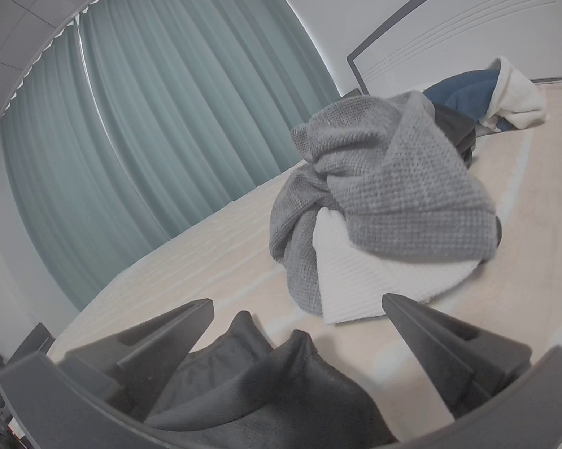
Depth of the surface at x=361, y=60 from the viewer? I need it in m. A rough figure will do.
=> 0.75 m
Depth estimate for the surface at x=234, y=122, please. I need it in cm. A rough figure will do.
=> 115 cm
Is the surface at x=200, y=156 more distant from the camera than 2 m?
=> nope
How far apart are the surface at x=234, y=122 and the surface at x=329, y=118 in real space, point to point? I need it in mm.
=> 1214 mm
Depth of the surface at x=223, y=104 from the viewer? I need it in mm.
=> 1097 mm
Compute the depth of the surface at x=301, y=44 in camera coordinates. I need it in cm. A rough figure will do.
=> 104 cm
